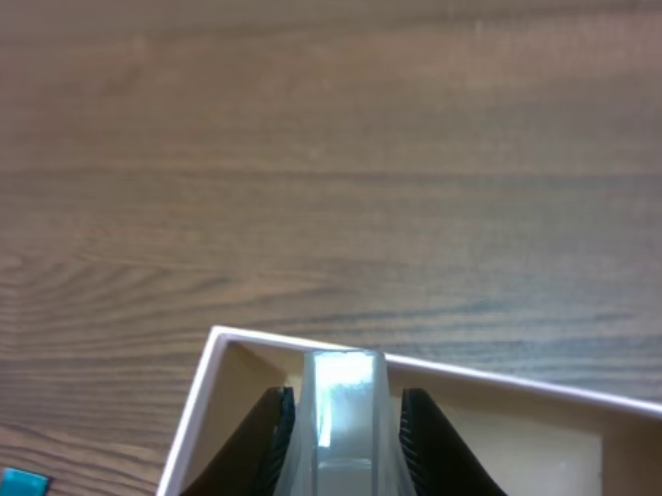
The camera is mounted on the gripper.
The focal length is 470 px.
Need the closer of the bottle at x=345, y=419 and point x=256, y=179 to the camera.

The bottle at x=345, y=419

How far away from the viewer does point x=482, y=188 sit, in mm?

325 mm

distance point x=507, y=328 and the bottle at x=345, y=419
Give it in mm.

225 mm

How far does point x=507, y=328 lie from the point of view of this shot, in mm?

282 mm

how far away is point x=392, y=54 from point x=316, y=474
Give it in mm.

381 mm

